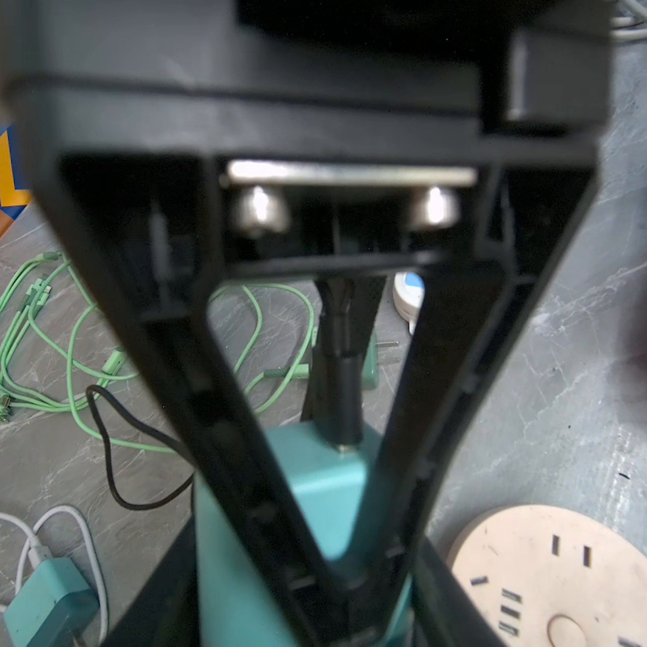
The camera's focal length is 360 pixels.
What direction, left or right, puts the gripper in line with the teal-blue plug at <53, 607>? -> Left
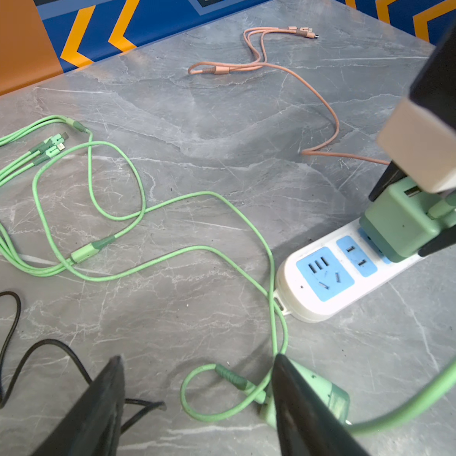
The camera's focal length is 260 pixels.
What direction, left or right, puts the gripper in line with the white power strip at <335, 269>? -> Right
